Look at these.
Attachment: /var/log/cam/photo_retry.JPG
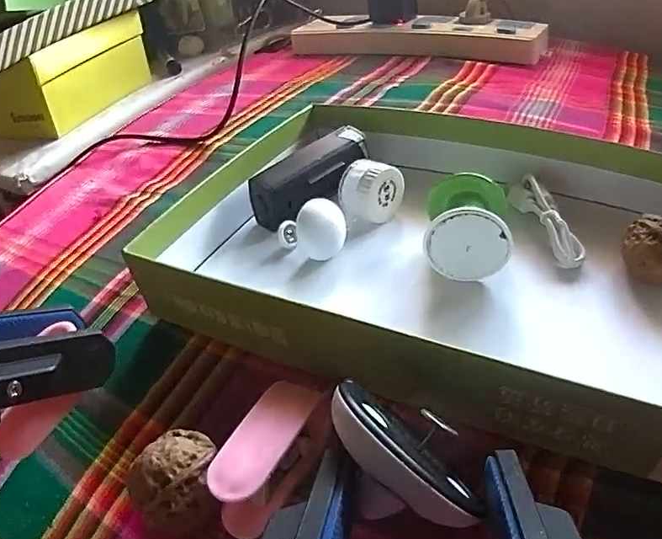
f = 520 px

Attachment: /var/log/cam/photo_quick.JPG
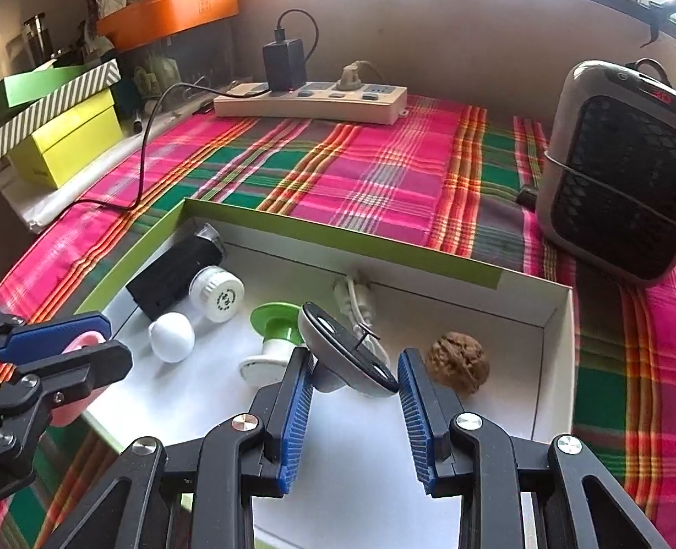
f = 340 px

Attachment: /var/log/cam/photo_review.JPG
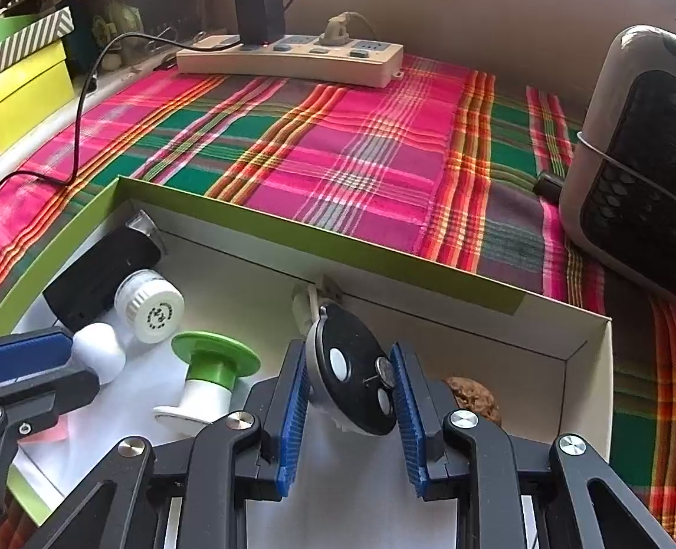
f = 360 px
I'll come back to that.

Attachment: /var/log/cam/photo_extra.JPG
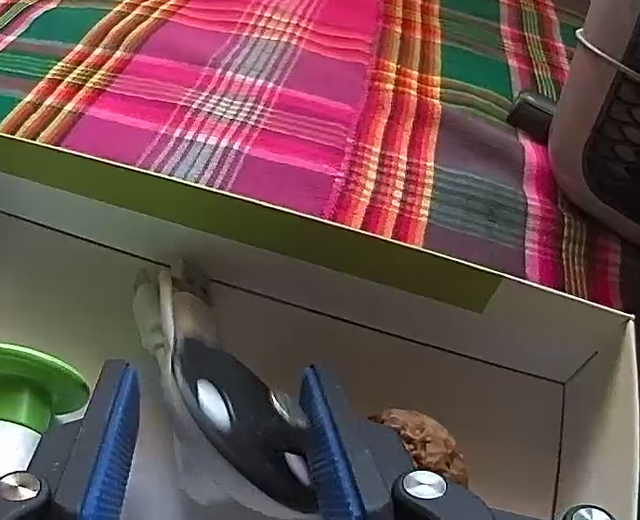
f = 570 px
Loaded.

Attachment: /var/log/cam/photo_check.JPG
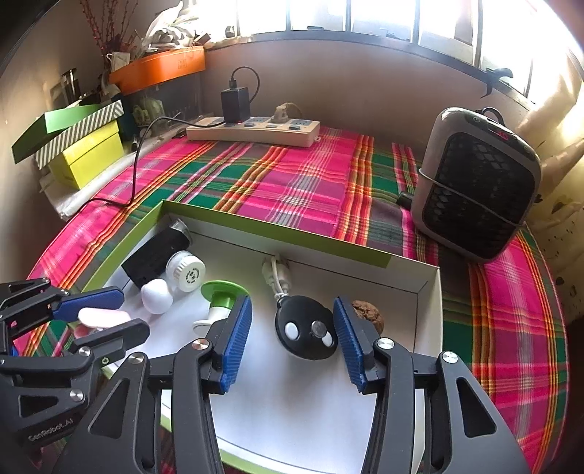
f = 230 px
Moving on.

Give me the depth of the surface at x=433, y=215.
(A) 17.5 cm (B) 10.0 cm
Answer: A
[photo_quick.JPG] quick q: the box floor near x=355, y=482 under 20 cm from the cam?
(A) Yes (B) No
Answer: A
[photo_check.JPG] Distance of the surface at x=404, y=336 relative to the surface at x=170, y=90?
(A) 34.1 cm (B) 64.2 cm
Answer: B
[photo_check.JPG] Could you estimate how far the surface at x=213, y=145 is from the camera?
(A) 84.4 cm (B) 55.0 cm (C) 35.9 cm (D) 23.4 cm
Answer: C
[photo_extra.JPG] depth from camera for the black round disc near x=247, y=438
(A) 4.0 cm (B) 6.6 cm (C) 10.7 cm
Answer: C
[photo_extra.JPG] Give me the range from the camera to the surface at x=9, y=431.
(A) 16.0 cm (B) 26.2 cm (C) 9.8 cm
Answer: C
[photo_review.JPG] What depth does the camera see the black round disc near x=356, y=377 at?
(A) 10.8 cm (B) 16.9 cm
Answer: A
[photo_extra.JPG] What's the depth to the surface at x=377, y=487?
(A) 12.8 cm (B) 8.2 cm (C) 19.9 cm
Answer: B
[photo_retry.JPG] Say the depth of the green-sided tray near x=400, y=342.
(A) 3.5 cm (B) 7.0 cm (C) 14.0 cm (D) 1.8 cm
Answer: C
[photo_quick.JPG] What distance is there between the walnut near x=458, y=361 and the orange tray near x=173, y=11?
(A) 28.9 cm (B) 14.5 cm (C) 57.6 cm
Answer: C
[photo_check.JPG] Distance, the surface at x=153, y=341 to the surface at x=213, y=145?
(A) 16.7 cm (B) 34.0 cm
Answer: B
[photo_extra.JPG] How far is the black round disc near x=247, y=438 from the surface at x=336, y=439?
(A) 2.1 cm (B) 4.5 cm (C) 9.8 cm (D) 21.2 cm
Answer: A
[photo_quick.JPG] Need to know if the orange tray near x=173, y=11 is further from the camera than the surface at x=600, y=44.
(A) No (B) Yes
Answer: B
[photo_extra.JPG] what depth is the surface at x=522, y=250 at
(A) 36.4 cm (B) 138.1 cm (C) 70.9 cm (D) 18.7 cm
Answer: D
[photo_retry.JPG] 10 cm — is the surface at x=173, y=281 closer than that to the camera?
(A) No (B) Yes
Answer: A
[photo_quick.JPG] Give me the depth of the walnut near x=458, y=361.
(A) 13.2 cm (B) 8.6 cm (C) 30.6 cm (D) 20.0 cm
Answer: A
